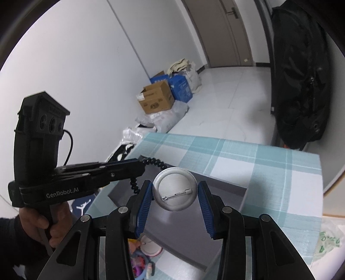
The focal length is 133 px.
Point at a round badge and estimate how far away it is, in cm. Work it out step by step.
Location: (175, 189)
Endpoints: (174, 211), (176, 166)
Size in the image = sqrt((176 - 174)^2 + (211 - 166)^2) = 45 px
True size ≈ 4.1 cm
Depth = focal length * true size / size in the image = 133 * 4.1 / 45 = 12.1 cm
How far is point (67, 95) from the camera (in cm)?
66.0
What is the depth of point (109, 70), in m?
0.87
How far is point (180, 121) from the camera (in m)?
1.15
